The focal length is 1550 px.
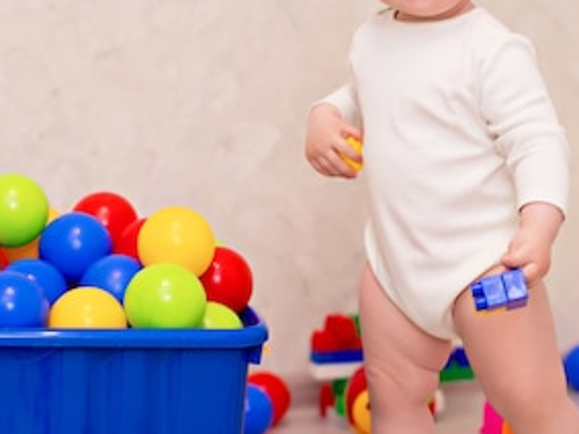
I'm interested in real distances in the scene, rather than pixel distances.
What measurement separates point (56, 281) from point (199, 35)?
2.61 ft

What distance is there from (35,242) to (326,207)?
0.78 m

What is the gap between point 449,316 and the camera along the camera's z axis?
1825 mm

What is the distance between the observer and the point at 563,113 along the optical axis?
2.91m

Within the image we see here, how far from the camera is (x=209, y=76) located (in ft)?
8.42

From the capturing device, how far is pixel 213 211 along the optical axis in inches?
102

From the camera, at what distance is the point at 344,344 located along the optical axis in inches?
101

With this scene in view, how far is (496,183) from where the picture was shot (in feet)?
5.87

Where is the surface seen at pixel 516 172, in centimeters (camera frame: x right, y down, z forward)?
(25, -5, 171)

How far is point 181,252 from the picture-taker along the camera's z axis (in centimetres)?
192

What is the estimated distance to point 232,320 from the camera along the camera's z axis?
6.16 feet

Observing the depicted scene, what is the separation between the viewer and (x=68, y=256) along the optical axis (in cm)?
194

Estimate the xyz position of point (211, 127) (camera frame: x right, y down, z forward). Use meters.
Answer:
(-0.13, -0.15, 2.58)

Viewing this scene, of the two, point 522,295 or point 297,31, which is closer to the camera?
point 522,295

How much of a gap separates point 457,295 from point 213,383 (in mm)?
299

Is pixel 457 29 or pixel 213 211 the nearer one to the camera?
pixel 457 29

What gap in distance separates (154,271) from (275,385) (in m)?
0.81

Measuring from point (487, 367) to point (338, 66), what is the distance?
3.19 feet

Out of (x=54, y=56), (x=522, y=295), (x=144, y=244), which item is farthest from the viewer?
(x=54, y=56)

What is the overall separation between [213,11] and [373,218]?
793 millimetres

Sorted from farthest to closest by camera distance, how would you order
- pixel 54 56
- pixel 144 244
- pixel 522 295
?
pixel 54 56 → pixel 144 244 → pixel 522 295

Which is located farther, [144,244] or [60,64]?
[60,64]

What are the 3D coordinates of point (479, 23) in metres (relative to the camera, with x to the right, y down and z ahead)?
(0.22, -0.22, 1.79)
